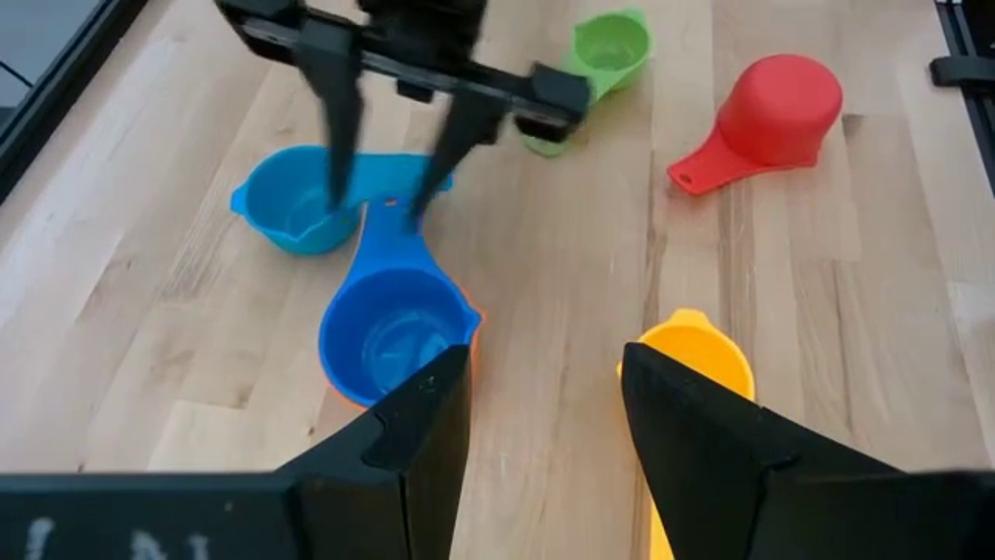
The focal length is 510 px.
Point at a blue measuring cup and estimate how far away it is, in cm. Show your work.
Pixel: (398, 316)
Edges: (319, 339), (434, 262)
Span in the image = √((434 - 319)² + (339 - 262)²) = 138 px
Real span ≈ 7.3 cm
Distance = focal length · real span / span in the image = 510 · 7.3 / 138 = 27.0 cm
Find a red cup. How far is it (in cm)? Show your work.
Pixel: (779, 114)
Edges: (728, 183), (821, 64)
Span in the image = √((821 - 728)² + (183 - 64)²) = 151 px
Real span ≈ 10.1 cm
Distance = focal length · real span / span in the image = 510 · 10.1 / 151 = 34.1 cm
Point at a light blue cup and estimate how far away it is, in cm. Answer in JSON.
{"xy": [282, 196], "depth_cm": 35.2}
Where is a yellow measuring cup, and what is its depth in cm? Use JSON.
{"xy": [686, 336], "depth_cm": 28.3}
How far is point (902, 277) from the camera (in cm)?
32.3
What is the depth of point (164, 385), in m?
0.32
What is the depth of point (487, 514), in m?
0.28
